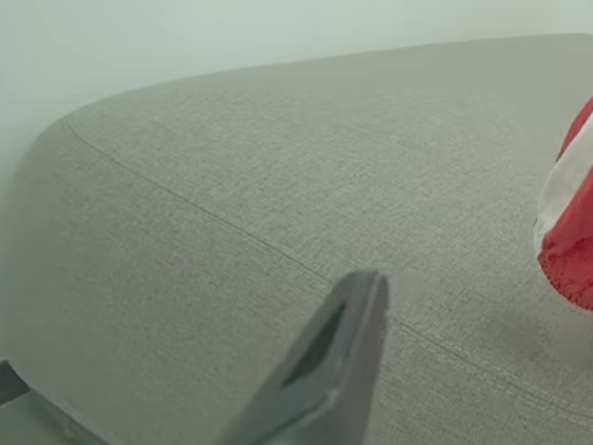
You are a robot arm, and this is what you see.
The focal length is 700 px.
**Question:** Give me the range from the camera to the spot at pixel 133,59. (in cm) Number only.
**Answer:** 70

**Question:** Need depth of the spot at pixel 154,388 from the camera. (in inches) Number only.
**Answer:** 21

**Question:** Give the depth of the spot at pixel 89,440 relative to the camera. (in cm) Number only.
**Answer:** 63

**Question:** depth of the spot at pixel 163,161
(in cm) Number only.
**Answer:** 55

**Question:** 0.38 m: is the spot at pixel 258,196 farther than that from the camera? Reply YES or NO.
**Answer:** YES

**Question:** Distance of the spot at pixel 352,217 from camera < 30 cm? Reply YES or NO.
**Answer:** NO

